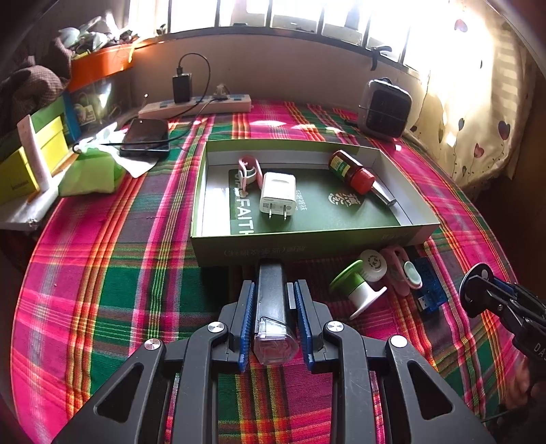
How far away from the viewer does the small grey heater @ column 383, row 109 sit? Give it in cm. About 35 centimeters.
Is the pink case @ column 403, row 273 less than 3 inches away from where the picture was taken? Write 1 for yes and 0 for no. 0
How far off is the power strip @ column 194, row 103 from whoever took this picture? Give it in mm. About 364 millimeters.
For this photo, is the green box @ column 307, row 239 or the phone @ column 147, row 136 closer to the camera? The green box.
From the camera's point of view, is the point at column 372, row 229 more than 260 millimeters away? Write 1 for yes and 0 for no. 0
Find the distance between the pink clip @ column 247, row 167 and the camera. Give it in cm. About 23 centimeters.
